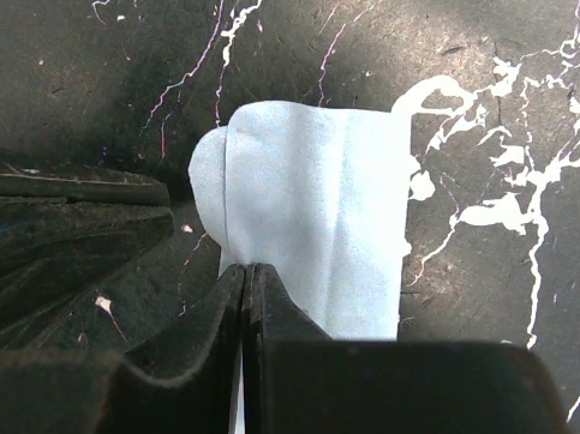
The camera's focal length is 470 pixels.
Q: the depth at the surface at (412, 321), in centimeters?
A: I'd say 15.2 cm.
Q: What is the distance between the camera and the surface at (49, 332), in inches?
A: Roughly 4.3 in from the viewpoint.
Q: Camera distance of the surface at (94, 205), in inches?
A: 3.9 in or so.
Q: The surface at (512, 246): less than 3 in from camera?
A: no
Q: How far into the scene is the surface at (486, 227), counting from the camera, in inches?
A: Around 5.6 in.
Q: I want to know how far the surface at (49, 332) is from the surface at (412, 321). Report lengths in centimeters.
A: 10.5 cm
